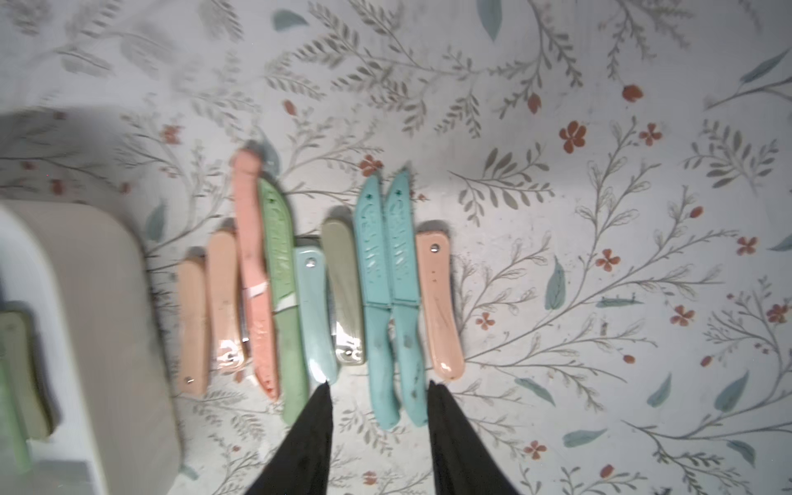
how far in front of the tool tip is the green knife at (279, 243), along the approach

10.8 centimetres

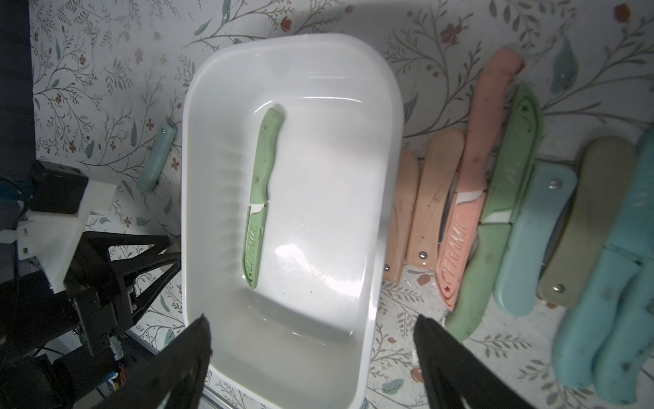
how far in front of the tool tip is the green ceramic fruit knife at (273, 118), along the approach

16.2 centimetres

